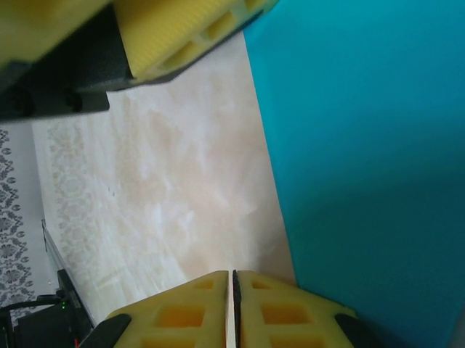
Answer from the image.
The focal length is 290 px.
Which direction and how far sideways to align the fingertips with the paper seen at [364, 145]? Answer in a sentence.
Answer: It's 0.028 m right.
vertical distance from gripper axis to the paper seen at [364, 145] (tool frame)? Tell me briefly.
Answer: Around 0.052 m up, I think.
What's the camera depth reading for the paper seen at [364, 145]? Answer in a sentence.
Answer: The camera is 0.062 m from the paper seen at [364, 145].
